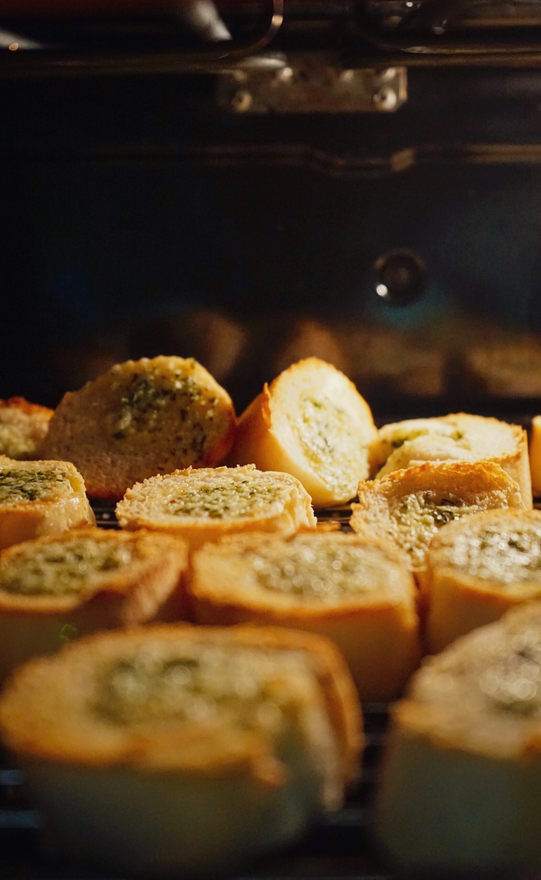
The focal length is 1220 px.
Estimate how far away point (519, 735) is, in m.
0.285
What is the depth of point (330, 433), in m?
0.475
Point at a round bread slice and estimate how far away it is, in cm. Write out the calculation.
Pixel: (318, 596)
Opposite edges: (194, 554), (417, 632)
Size in the image = √((417 - 194)² + (632 - 554)²) = 236 px
Physical size ≈ 6.7 cm
Distance = focal length · physical size / size in the image = 1220 · 6.7 / 236 = 34.6 cm
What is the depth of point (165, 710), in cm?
29.5
